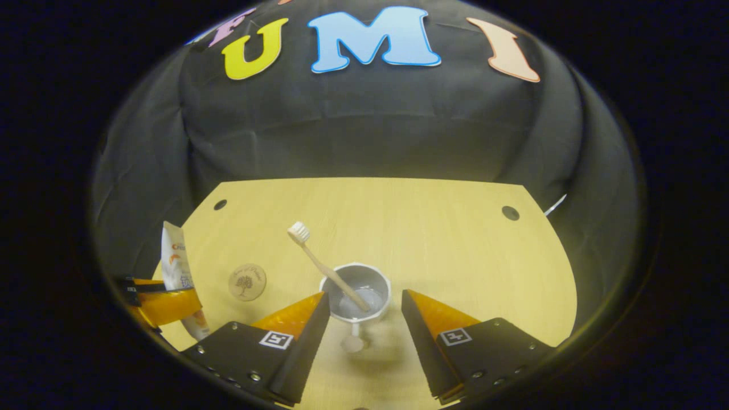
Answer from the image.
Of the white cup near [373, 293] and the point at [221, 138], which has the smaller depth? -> The white cup near [373, 293]
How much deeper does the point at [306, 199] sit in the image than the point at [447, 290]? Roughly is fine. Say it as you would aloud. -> Nine inches
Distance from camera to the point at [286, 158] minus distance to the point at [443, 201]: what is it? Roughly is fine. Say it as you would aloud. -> Six inches
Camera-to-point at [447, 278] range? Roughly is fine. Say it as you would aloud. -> Eleven inches
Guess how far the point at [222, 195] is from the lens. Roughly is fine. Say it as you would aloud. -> Twenty-one inches
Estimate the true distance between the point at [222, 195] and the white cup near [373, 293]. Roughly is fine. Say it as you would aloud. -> Twenty-six inches
